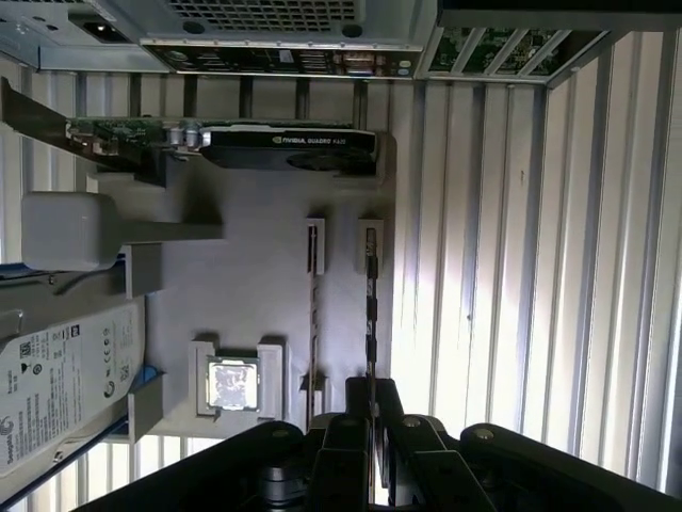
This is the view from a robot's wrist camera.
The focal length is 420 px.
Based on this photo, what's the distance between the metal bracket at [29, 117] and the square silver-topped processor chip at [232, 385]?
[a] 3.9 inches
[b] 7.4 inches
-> b
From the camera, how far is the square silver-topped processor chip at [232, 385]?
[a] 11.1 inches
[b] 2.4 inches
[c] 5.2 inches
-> a
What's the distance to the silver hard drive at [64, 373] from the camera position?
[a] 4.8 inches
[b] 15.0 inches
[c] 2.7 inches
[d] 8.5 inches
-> d
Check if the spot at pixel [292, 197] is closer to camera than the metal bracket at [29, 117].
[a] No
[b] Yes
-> a
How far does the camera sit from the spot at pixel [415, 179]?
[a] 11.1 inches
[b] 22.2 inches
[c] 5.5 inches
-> a
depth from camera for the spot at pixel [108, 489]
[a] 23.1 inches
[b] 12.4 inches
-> b
